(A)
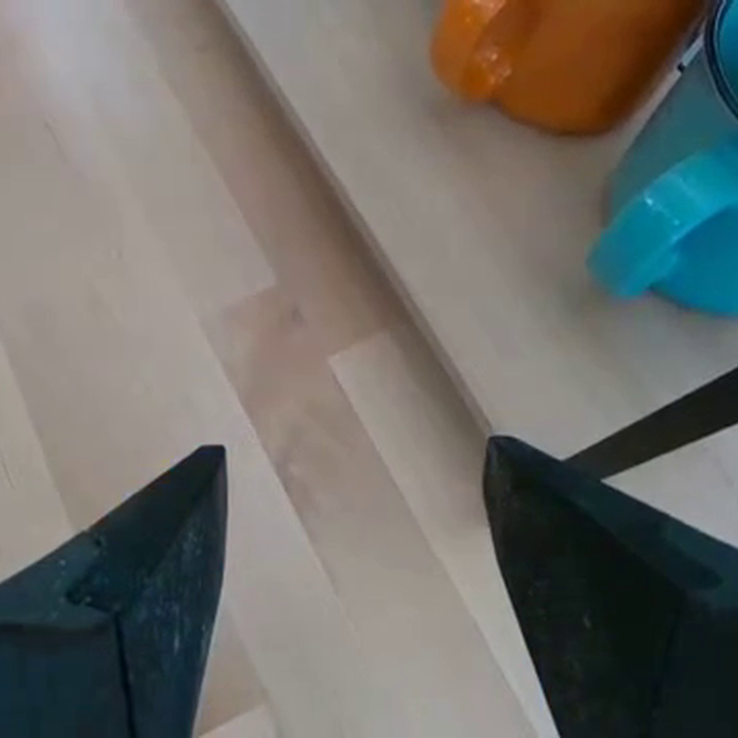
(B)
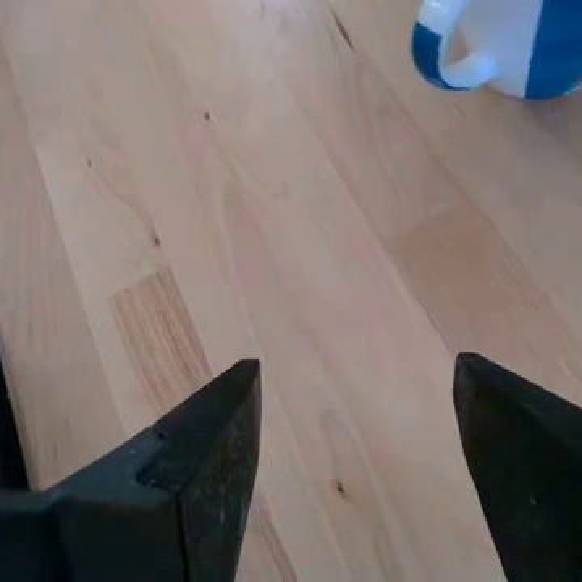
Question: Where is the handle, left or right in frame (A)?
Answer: right

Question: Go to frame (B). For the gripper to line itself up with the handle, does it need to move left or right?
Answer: right

